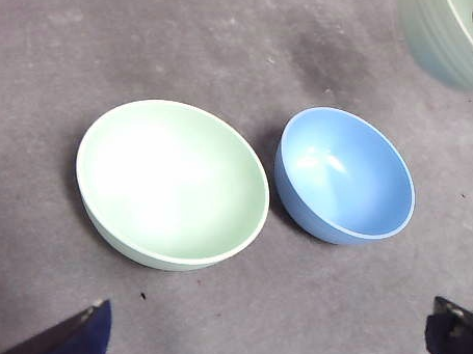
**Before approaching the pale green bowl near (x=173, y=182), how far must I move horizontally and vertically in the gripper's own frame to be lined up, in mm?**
Shift 81 mm left and 34 mm down.

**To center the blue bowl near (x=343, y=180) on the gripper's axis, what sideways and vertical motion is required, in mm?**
Go 72 mm right and 56 mm down.

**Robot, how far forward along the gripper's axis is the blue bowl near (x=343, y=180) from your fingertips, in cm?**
Approximately 34.1 cm.

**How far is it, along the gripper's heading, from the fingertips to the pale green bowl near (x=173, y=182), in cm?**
I'd say 25.6 cm.

